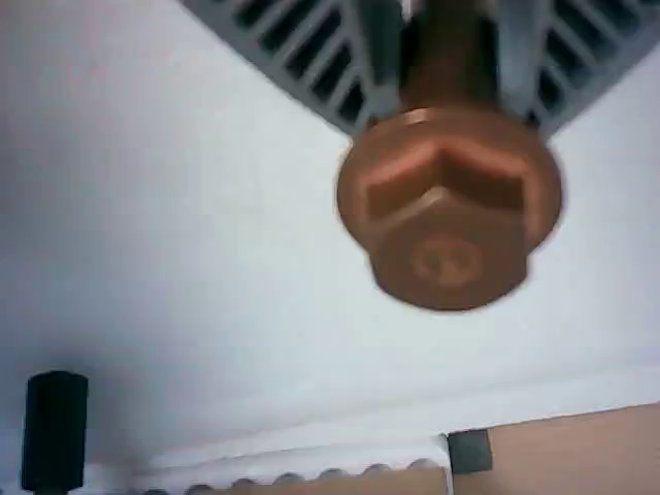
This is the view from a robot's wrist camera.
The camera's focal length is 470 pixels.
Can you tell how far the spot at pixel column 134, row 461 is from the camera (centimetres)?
24.1
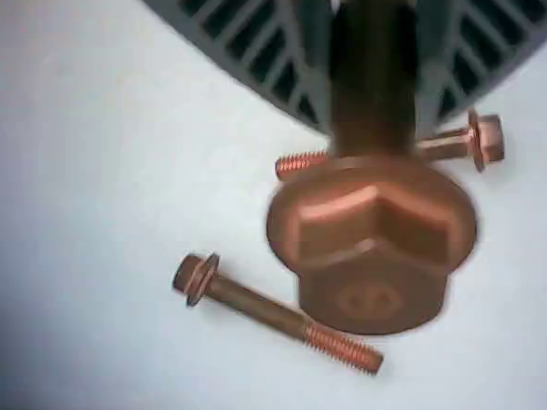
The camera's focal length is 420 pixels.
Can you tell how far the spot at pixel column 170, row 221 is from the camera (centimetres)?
28.9
